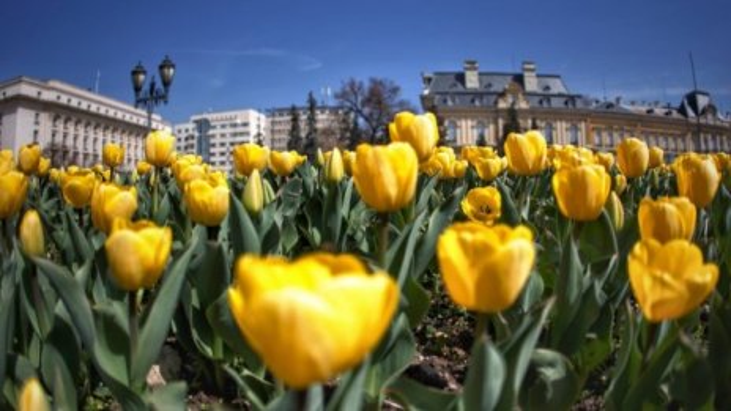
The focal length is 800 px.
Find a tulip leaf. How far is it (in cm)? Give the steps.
Pixel: (159, 315)
Endpoints: (133, 385), (194, 236)
Span in the image = √((194 - 133)² + (385 - 236)²) = 161 px
Physical span ≈ 12.3 cm
Depth = focal length · physical span / span in the image = 800 · 12.3 / 161 = 61.1 cm
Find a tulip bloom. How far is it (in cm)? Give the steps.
Pixel: (311, 314)
Endpoints: (230, 307), (391, 317)
Span in the image = √((391 - 230)² + (317 - 307)²) = 161 px
Physical span ≈ 8.2 cm
Depth = focal length · physical span / span in the image = 800 · 8.2 / 161 = 40.7 cm
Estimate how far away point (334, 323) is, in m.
0.402
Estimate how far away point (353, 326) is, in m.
0.406
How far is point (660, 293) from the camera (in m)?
0.523
